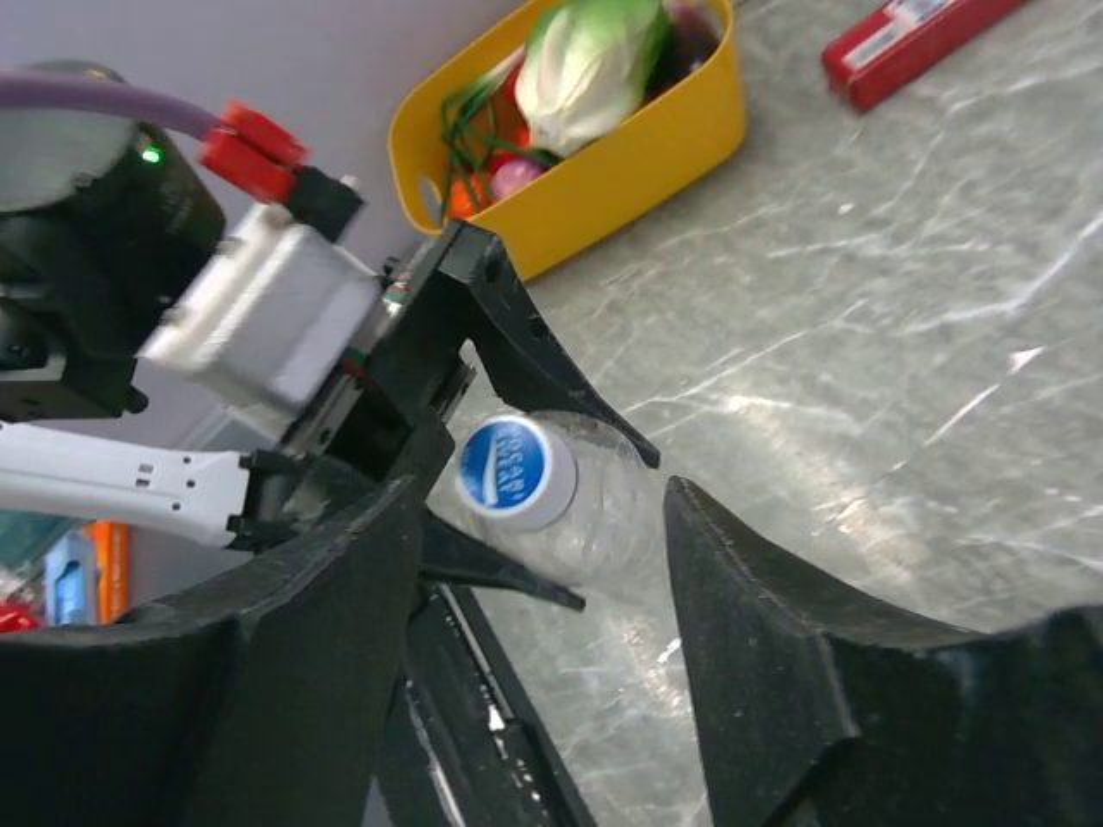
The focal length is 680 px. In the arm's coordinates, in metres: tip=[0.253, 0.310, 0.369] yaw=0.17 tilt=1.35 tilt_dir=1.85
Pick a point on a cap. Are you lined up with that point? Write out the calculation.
Cap: pixel (519, 472)
Where the gripper would land if it went straight down: (804, 654)
Error right in the image ≈ -0.021 m
Error up in the image ≈ 0.017 m
Image right, in the arm's axes = (cos(yaw), sin(yaw)) = (cos(0.17), sin(0.17)) = (0.986, 0.169)
Image up, in the arm's axes = (-sin(yaw), cos(yaw)) = (-0.169, 0.986)
Move = error right × image right + error up × image up = -0.021 × (0.986, 0.169) + 0.017 × (-0.169, 0.986) = (-0.024, 0.013) m
Target = tip + move = (0.253, 0.310) + (-0.024, 0.013) = (0.229, 0.323) m
Length of the move = √((-0.024)² + 0.013²) = 0.027 m
Lined up (within 0.02 m)? 0.027 ≥ 0.02, so no
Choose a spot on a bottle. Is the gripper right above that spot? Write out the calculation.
Bottle: pixel (557, 490)
Where the gripper would land if it went straight down: (804, 654)
Error right in the image ≈ -0.013 m
Error up in the image ≈ 0.013 m
Image right, in the arm's axes = (cos(yaw), sin(yaw)) = (cos(0.17), sin(0.17)) = (0.986, 0.169)
Image up, in the arm's axes = (-sin(yaw), cos(yaw)) = (-0.169, 0.986)
Move = error right × image right + error up × image up = -0.013 × (0.986, 0.169) + 0.013 × (-0.169, 0.986) = (-0.015, 0.011) m
Target = tip + move = (0.253, 0.310) + (-0.015, 0.011) = (0.238, 0.321) m
Length of the move = √((-0.015)² + 0.011²) = 0.019 m
Lined up (within 0.02 m)? 0.019 < 0.02, so yes
